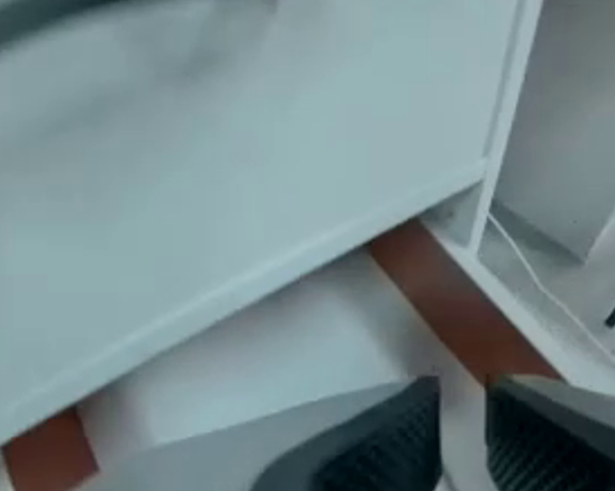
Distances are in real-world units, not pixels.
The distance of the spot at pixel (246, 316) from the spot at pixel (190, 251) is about 203 mm.
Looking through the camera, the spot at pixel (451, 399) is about 245 mm away.
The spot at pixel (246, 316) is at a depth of 298 mm.
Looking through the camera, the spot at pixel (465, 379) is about 250 mm away.
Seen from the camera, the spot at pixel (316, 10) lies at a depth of 74 mm.
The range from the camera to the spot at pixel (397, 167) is 124 mm.
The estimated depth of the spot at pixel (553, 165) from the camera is 574 mm.
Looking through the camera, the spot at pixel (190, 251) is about 103 mm away.
